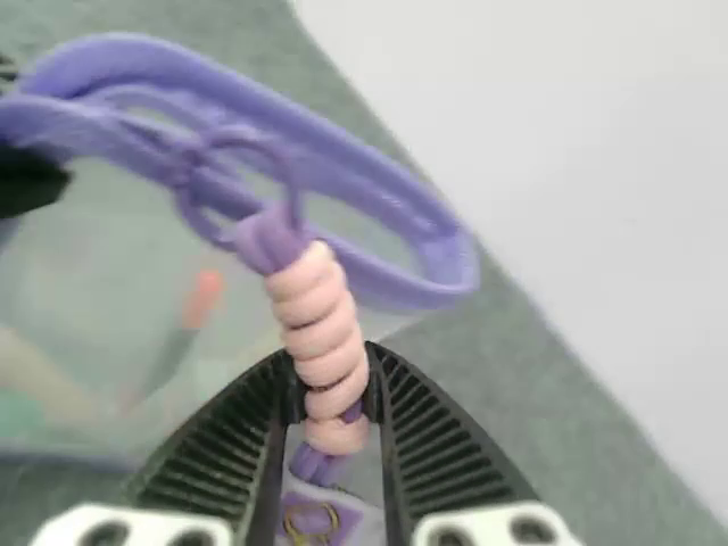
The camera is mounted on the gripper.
Comparing how far pixel <191, 461> and pixel <112, 398> are from the camera, the nearer is pixel <191, 461>.
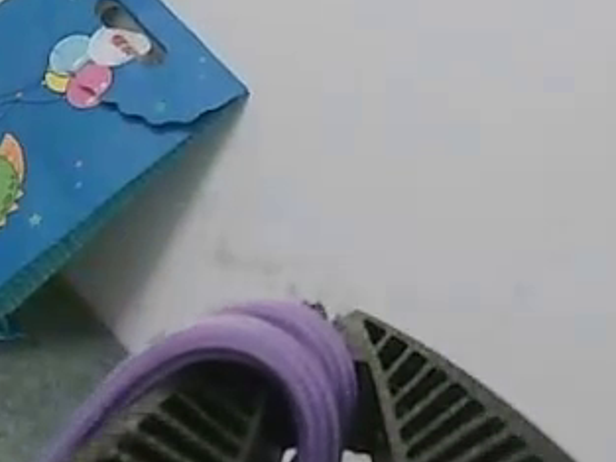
Comparing how far pixel <97, 24> and pixel <491, 234> are from the camera, the nearer is pixel <491, 234>.
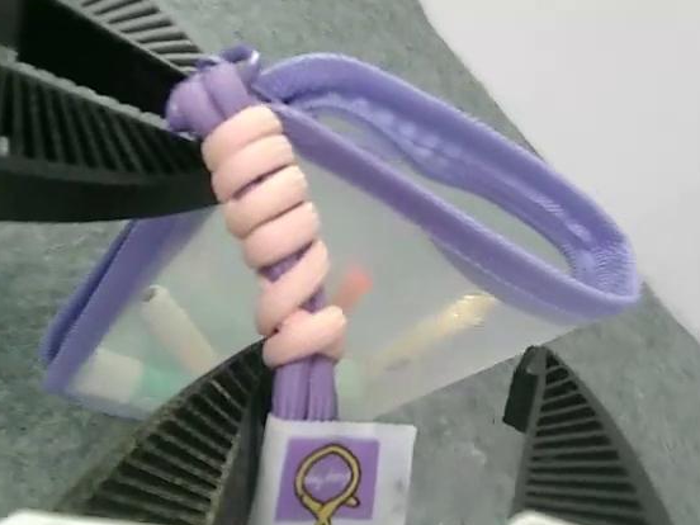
Comparing how far pixel <259, 411> and pixel <618, 414> are from the camera, the nearer is pixel <259, 411>.
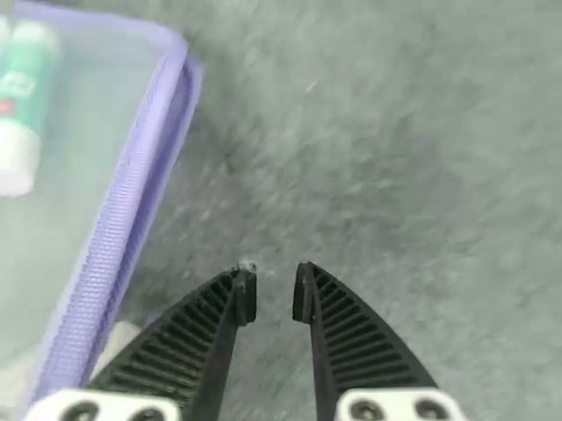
Comparing how far pixel <502, 210> and pixel <335, 66> are from the camera, the nearer is pixel <335, 66>.
